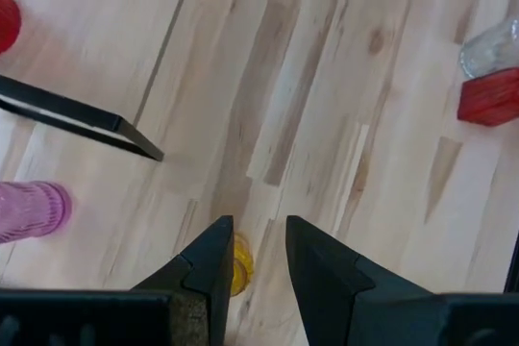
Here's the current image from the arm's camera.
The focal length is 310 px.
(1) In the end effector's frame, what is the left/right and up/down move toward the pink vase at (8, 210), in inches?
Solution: 8.7 in left, then 2.9 in down
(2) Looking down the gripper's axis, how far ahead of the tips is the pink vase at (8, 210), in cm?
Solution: 16.1 cm
